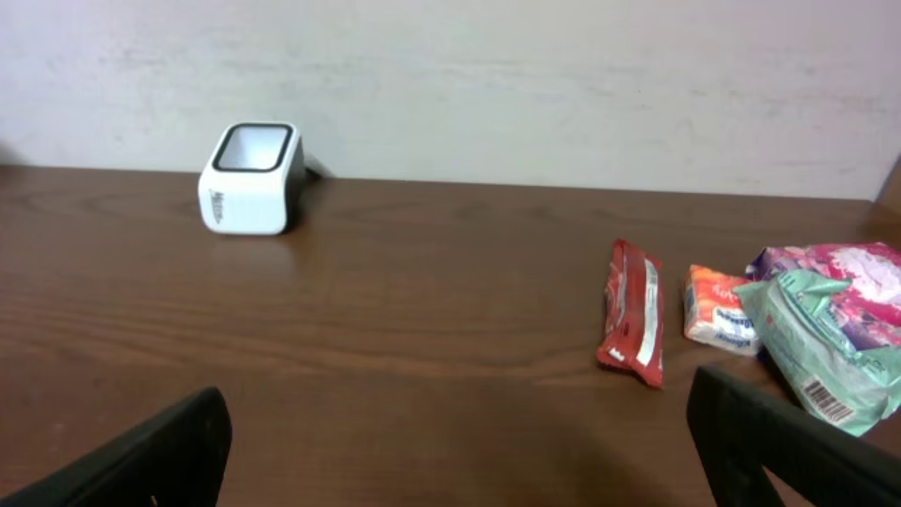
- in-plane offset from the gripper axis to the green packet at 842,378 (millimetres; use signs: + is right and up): 237, -111
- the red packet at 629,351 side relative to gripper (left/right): right
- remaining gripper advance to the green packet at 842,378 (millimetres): 146
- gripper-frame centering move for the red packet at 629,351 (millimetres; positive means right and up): 128, -126
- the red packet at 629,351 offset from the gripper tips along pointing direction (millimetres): 191
